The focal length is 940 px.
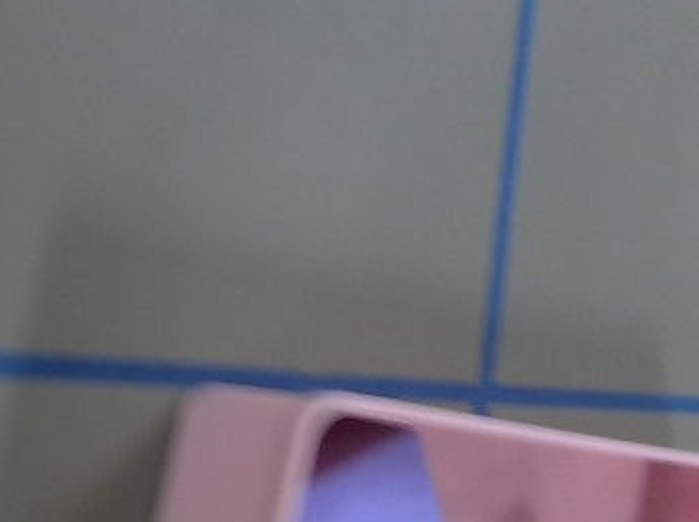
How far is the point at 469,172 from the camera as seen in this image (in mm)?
435

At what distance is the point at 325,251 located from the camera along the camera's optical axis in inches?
15.46

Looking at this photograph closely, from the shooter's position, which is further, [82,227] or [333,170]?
[333,170]

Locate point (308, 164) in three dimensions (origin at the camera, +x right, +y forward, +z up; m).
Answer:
(-0.017, 0.387, 0.039)

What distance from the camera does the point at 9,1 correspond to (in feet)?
1.044

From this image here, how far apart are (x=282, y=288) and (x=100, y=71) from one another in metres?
0.111

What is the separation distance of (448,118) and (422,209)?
43mm

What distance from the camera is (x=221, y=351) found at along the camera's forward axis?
1.203 feet

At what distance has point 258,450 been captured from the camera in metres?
0.295

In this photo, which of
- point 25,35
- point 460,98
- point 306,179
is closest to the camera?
point 25,35

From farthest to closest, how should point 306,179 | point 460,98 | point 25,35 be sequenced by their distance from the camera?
1. point 460,98
2. point 306,179
3. point 25,35

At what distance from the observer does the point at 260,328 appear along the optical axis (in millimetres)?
376

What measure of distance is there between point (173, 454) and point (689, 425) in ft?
1.002

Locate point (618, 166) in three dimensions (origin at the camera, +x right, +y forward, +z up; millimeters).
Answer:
(133, 489, 47)

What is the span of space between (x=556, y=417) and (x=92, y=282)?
0.247 metres

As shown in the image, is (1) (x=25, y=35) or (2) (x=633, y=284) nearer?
(1) (x=25, y=35)

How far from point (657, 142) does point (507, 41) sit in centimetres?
11.1

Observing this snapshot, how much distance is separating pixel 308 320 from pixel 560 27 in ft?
0.633

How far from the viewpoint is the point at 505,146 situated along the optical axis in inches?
17.58

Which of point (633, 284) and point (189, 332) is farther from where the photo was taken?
point (633, 284)

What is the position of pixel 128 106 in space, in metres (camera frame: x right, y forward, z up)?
(-0.081, 0.343, 0.057)

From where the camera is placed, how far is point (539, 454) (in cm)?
46.3

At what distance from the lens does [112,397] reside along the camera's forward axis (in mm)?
341
